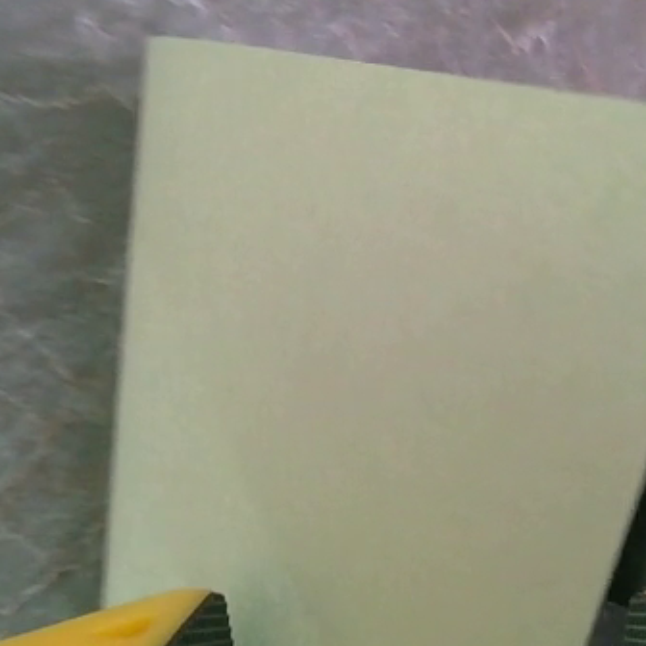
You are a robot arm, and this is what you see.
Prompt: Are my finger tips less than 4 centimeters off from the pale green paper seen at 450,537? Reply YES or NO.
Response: YES

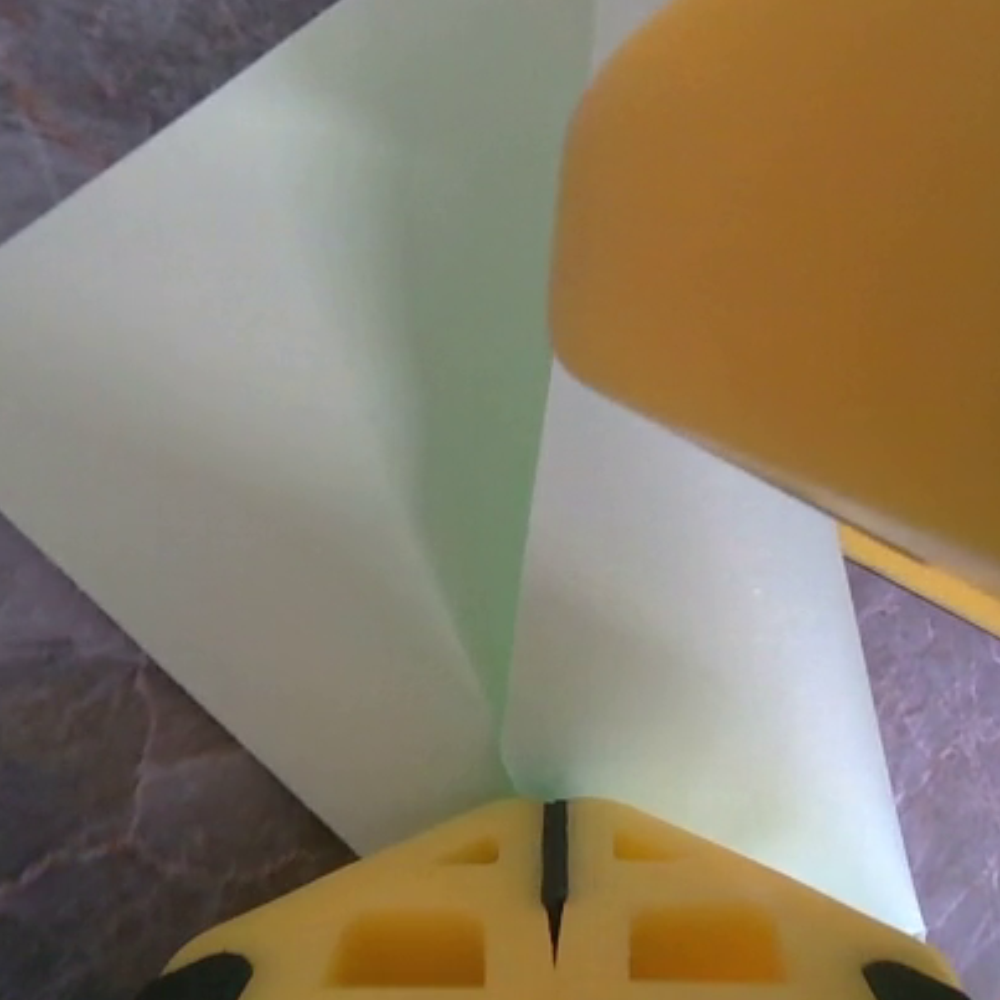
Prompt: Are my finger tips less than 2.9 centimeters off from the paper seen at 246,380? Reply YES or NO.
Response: NO

